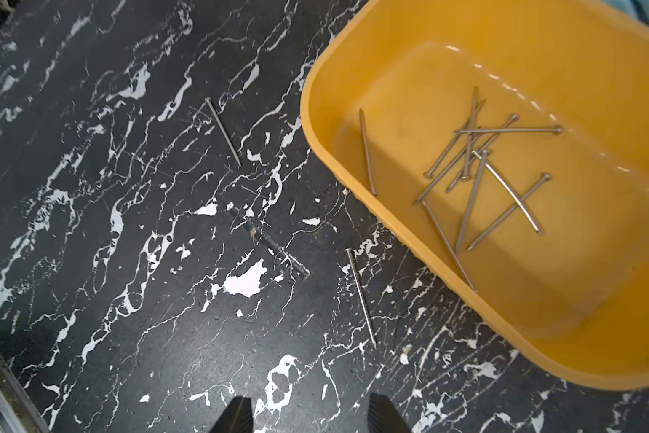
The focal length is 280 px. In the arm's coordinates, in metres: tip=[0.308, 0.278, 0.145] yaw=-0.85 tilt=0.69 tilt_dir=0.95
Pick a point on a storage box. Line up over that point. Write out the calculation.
Storage box: pixel (639, 80)
Spot straight below the gripper: (342, 353)
Error right in the image: about 0.179 m
Error up in the image: about 0.153 m
Image right, in the arm's axes = (cos(yaw), sin(yaw)) = (cos(-0.85), sin(-0.85)) = (0.660, -0.751)
Image up, in the arm's axes = (-sin(yaw), cos(yaw)) = (0.751, 0.660)
Move = error right * image right + error up * image up = 0.179 * (0.660, -0.751) + 0.153 * (0.751, 0.660) = (0.233, -0.033) m
Goal = tip + move = (0.308, 0.278) + (0.233, -0.033) = (0.541, 0.245) m
Distance to move = sqrt(0.233^2 + (-0.033)^2) = 0.235 m
Already lined up (within 0.02 m)? 0.235 >= 0.02, so no
